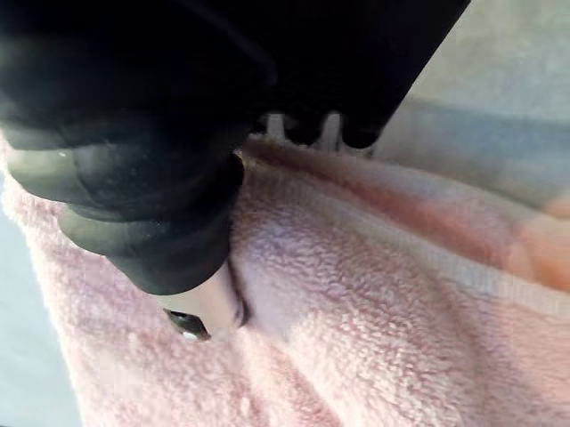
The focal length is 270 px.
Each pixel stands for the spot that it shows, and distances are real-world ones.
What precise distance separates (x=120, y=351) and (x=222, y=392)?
0.036 m

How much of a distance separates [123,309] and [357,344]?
0.073 metres

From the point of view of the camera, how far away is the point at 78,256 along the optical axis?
92mm

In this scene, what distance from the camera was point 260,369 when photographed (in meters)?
0.082

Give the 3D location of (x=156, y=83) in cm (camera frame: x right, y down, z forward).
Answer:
(-1.6, -1.9, 3.6)

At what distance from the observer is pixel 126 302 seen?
8.8cm

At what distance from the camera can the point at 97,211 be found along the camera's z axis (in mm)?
61

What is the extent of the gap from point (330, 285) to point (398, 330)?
0.75 inches

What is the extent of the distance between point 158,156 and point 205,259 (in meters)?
0.029

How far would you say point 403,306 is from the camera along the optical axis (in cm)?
6.7

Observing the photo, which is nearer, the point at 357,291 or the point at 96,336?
the point at 357,291

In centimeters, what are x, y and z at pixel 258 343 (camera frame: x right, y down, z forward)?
(-0.6, 3.5, 7.8)

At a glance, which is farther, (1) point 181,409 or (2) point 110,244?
(1) point 181,409

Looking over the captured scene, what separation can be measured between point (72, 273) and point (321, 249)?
0.082 m

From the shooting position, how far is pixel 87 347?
88mm

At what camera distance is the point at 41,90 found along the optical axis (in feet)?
0.117

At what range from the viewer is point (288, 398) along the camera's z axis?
0.090 meters

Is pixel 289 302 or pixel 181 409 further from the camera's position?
pixel 181 409

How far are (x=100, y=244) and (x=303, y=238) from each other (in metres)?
0.047

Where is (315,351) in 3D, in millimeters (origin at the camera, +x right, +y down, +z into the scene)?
(9, 32, 68)

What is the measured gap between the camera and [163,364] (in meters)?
0.087
